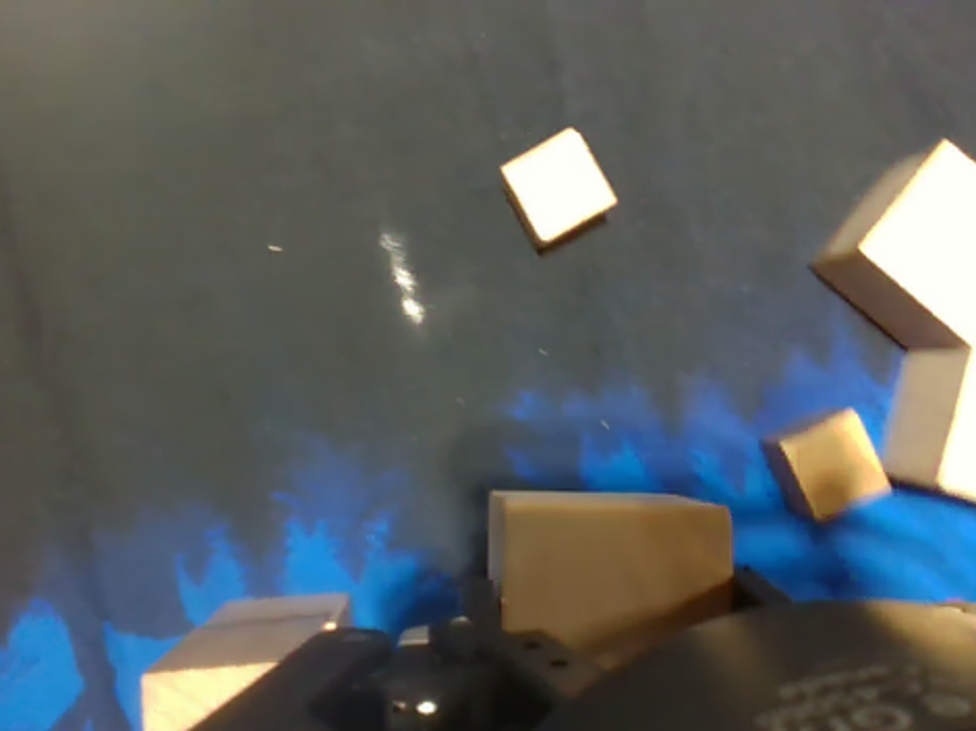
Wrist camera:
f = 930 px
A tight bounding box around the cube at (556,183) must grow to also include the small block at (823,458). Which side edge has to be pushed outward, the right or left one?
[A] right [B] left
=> [A] right
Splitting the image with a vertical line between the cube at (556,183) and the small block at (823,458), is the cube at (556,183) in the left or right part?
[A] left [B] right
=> [A] left
